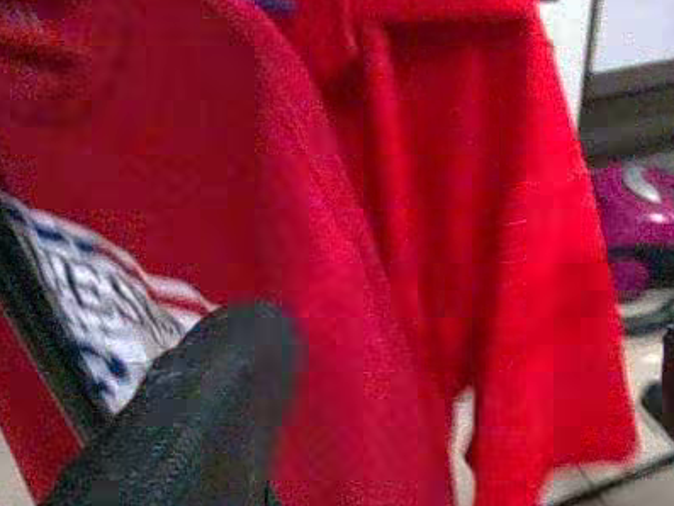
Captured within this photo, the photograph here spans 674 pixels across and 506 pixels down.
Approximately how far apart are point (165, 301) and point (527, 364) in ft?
0.541

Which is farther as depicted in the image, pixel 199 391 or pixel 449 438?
pixel 449 438

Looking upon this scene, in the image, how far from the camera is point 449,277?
0.291 metres

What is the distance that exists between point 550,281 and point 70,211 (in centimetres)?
21.0

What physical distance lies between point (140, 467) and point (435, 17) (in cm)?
20.3

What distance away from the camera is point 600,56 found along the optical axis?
107.8 cm

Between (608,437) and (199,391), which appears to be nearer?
(199,391)

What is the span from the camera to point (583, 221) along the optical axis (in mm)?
254

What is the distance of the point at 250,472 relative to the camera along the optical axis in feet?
0.267

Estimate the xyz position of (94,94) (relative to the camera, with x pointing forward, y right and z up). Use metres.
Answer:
(0.274, -0.090, 0.059)

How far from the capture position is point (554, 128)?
0.234m

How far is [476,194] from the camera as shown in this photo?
0.862 feet

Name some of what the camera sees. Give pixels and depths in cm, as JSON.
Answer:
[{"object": "red shirt", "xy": [318, 223], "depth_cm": 24.1}]

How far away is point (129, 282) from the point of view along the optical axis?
33.0 centimetres

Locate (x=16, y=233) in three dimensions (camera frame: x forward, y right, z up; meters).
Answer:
(0.334, -0.145, 0.008)

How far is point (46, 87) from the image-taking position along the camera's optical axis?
28.1cm

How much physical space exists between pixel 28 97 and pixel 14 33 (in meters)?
0.025

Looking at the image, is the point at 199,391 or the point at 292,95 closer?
the point at 199,391
